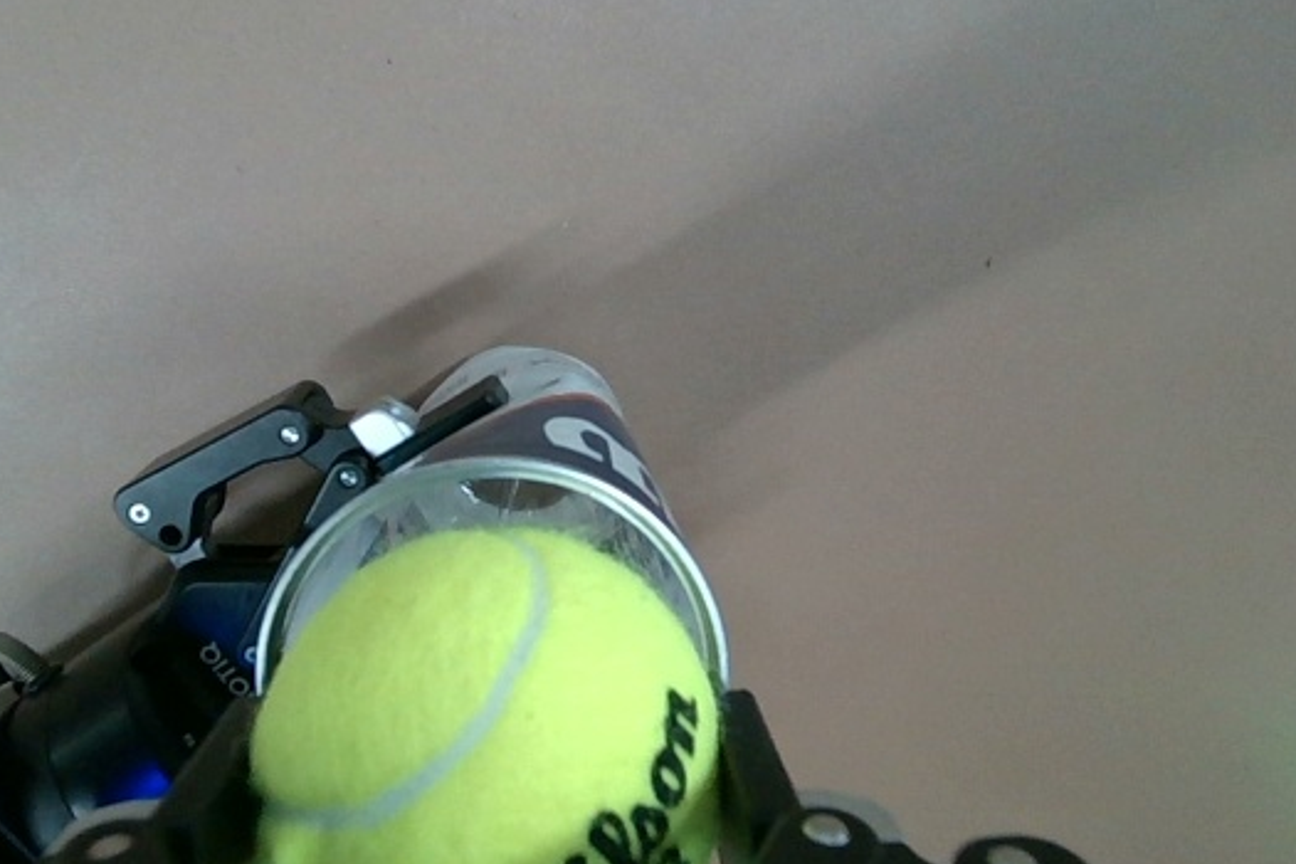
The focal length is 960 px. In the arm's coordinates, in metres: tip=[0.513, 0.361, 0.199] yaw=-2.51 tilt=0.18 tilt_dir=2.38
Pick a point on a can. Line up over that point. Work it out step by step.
Can: at (556, 462)
Spot straight below the gripper: (506, 385)
Offset right in the image ≈ 0.011 m
Offset up in the image ≈ 0.040 m (as if seen from straight overhead; perspective puts the point's pixel below the landing spot)
Image right, in the arm's axes = (cos(yaw), sin(yaw)) = (cos(-2.51), sin(-2.51)) = (-0.807, -0.590)
Image up, in the arm's axes = (-sin(yaw), cos(yaw)) = (0.590, -0.807)
Move = offset right · image right + offset up · image up = 0.011 · (-0.807, -0.590) + 0.040 · (0.590, -0.807) = (0.015, -0.039) m
Goal = tip + move = (0.513, 0.361) + (0.015, -0.039) = (0.528, 0.322) m
Length of the move = √(0.015² + (-0.039)²) = 0.042 m
Already lined up (within 0.02 m)? 0.042 ≥ 0.02, so no
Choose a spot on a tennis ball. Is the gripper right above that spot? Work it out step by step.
Tennis ball: at (485, 739)
Spot straight below the gripper: (506, 385)
Offset right in the image ≈ 0.000 m
Offset up in the image ≈ 0.029 m (as if seen from straight overhead; perspective puts the point's pixel below the landing spot)
Image right, in the arm's axes = (cos(yaw), sin(yaw)) = (cos(-2.51), sin(-2.51)) = (-0.807, -0.590)
Image up, in the arm's axes = (-sin(yaw), cos(yaw)) = (0.590, -0.807)
Move = offset right · image right + offset up · image up = 0.000 · (-0.807, -0.590) + 0.029 · (0.590, -0.807) = (0.017, -0.023) m
Goal = tip + move = (0.513, 0.361) + (0.017, -0.023) = (0.530, 0.338) m
Length of the move = √(0.017² + (-0.023)²) = 0.029 m
Lined up (within 0.02 m)? 0.029 ≥ 0.02, so no
